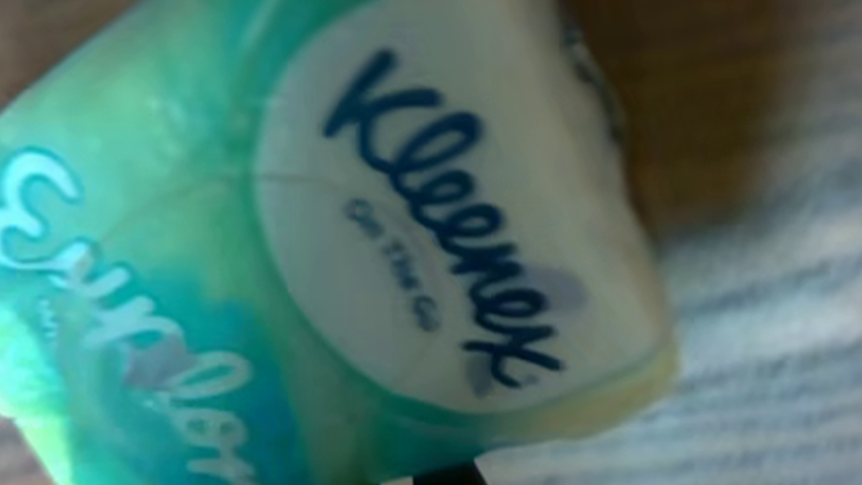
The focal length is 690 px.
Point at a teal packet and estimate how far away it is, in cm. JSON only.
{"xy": [270, 263], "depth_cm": 6.3}
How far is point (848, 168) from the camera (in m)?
0.072
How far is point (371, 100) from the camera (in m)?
0.058
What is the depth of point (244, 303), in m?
0.064
